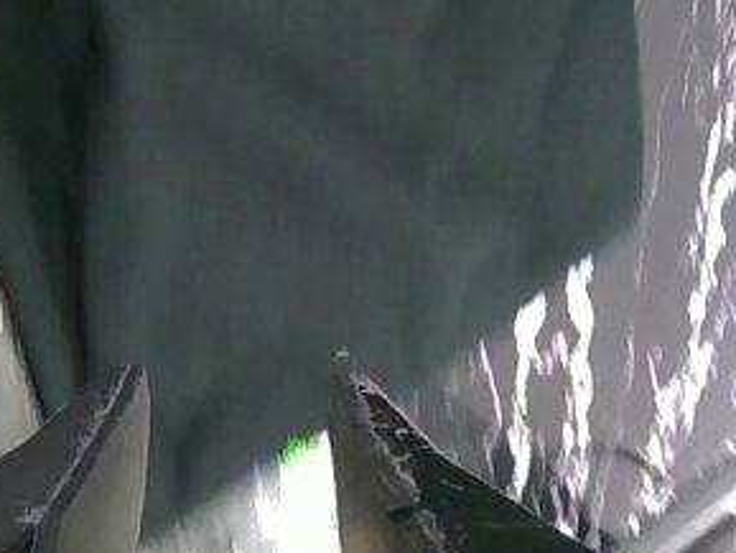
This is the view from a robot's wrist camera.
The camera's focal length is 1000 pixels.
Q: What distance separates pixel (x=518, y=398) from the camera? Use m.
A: 0.467 metres
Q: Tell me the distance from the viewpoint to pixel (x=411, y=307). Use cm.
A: 32.7 centimetres
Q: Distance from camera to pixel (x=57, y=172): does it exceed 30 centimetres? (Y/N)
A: N
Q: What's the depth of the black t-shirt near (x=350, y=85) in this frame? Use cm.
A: 29.1 centimetres
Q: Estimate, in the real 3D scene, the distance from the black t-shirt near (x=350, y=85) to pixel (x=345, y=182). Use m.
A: 0.028 metres
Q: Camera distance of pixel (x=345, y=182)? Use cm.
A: 29.5 centimetres
